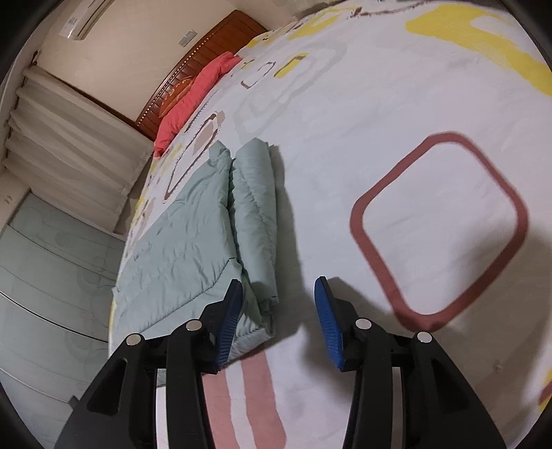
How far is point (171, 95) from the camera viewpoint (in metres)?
1.100

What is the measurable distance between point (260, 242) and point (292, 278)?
30 mm

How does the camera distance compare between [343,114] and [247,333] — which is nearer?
[247,333]

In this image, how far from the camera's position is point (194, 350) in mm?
60

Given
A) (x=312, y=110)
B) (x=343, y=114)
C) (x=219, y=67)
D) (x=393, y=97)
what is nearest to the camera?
(x=393, y=97)

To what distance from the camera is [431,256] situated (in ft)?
0.258

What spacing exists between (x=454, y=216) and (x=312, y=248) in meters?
0.085

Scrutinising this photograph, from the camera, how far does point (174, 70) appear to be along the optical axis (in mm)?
1201

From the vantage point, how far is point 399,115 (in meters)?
0.117

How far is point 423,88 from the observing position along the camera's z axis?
107 millimetres

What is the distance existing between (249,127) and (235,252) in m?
0.216

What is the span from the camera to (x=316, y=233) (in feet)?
0.431

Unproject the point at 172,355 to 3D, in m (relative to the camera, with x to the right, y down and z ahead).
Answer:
(-0.035, 0.040, 0.054)

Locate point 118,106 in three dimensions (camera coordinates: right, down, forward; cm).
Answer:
(-144.9, -112.5, 122.3)

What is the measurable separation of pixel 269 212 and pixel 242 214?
2.2 cm

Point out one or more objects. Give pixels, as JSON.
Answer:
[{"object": "tiled floor", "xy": [52, 276]}]

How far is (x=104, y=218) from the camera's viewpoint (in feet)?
6.067

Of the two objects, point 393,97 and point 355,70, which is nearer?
point 393,97
